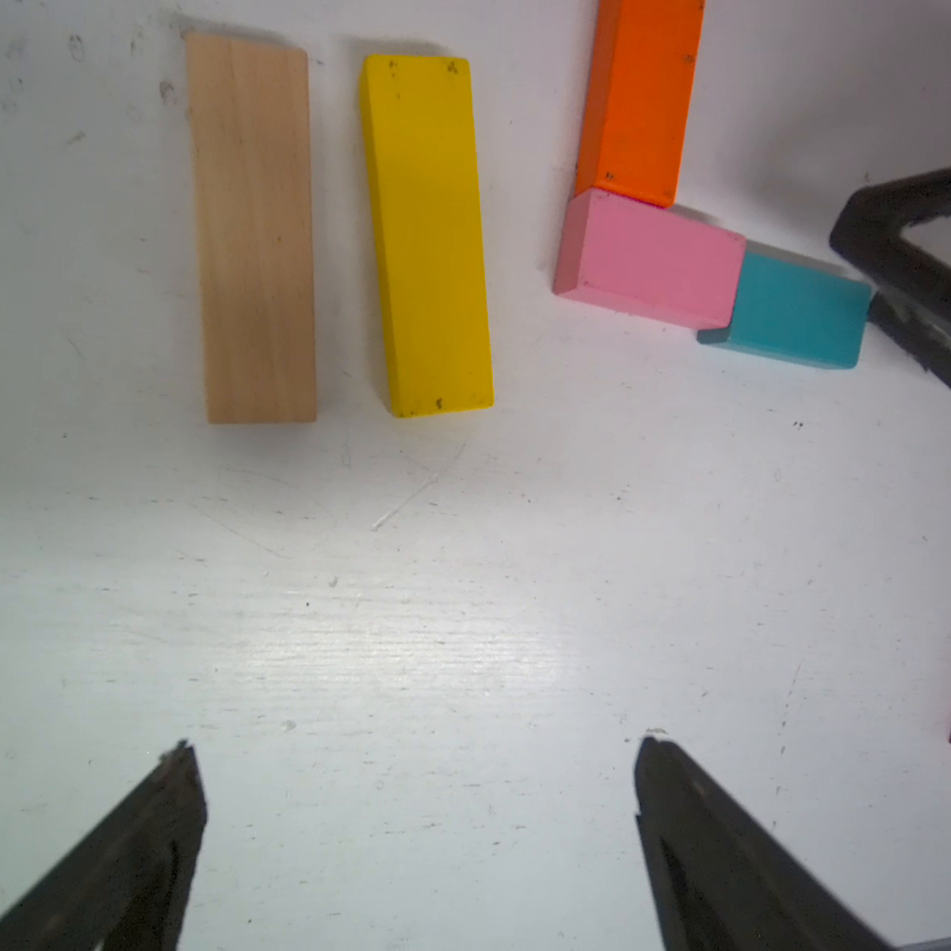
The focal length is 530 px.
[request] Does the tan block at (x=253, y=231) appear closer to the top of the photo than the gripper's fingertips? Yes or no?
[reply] Yes.
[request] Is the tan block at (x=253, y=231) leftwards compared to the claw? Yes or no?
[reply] Yes.
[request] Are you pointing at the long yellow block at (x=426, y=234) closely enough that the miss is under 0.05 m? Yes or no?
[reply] No.
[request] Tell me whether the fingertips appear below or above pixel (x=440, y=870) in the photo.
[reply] Above.
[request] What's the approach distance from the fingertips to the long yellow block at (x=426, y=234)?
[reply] 9.8 cm.
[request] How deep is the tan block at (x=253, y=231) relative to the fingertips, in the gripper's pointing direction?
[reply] 8.8 cm.
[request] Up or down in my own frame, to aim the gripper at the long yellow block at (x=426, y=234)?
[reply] Up.
